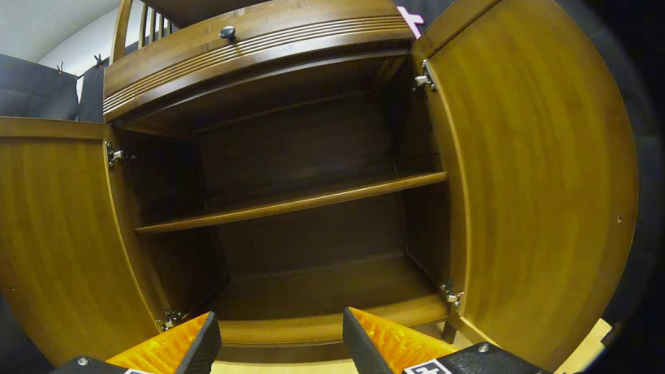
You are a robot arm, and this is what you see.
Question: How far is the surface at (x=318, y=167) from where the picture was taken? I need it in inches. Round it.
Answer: It's 29 in away.

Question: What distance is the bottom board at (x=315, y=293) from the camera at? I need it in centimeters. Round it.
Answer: 63 cm.

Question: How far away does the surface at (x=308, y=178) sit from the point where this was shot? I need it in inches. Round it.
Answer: Somewhere near 29 in.

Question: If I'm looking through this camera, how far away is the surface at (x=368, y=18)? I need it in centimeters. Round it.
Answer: The camera is 35 cm from the surface at (x=368, y=18).

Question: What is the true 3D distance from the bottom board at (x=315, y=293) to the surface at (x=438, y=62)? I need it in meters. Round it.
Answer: The distance is about 0.63 m.

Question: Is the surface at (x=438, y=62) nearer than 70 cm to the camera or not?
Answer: yes

